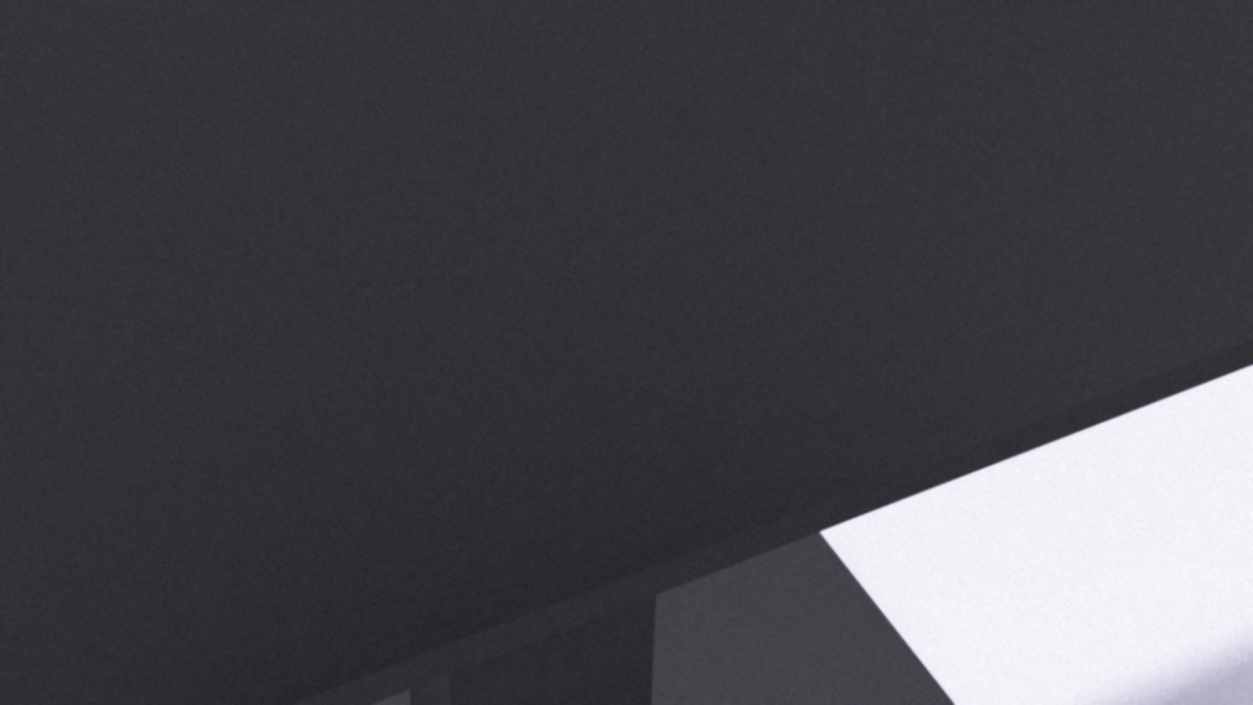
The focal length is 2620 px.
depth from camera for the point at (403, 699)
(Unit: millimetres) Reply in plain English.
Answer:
The range from the camera to the point at (403, 699) is 689 mm.
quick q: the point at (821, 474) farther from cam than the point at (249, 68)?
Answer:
yes
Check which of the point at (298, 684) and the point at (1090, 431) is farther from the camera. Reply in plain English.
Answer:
Of the point at (298, 684) and the point at (1090, 431), the more distant from the viewpoint is the point at (1090, 431).
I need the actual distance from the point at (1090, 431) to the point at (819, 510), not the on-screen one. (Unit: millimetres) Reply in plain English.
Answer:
The distance from the point at (1090, 431) to the point at (819, 510) is 183 mm.
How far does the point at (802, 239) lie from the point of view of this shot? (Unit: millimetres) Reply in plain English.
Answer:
The image puts the point at (802, 239) at a depth of 559 mm.
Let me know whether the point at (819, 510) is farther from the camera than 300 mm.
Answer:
yes
